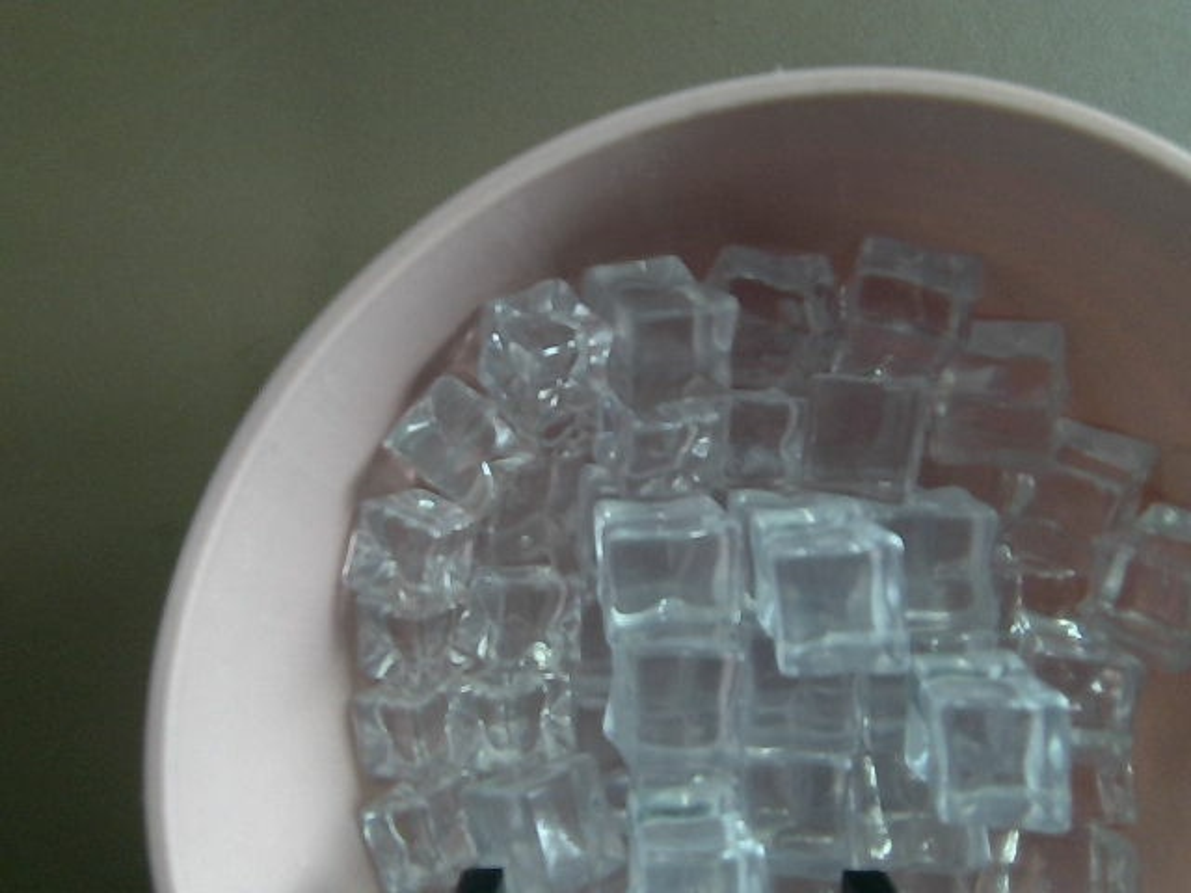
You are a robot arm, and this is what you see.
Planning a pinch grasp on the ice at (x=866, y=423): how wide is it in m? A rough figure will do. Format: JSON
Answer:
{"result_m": 0.02}
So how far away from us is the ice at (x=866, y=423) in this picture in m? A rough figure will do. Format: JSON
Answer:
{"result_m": 0.16}
